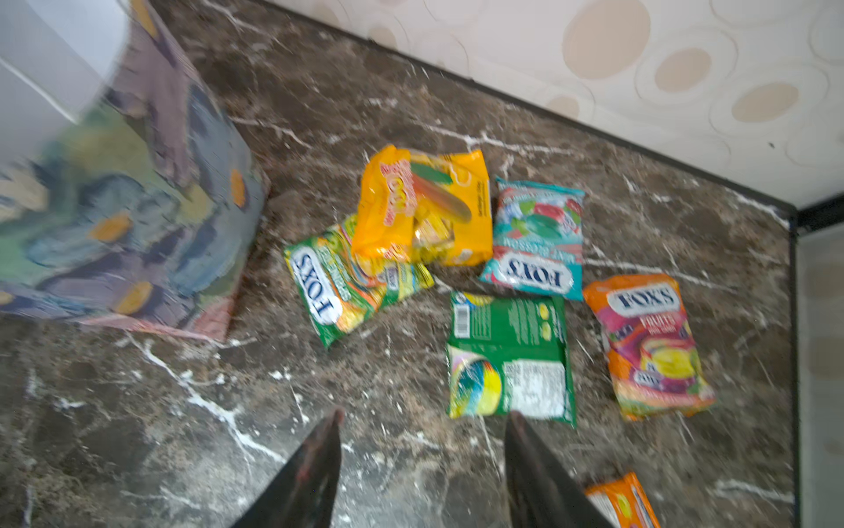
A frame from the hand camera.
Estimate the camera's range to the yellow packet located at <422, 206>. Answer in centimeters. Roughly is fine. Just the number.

33

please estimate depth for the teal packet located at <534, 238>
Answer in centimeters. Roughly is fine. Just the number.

37

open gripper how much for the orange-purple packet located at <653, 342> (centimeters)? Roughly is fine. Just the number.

11

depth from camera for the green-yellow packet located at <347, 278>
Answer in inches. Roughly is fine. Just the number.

14

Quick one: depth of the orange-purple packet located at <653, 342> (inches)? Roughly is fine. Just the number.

14

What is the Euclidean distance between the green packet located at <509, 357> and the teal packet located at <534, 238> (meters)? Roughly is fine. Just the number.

0.14

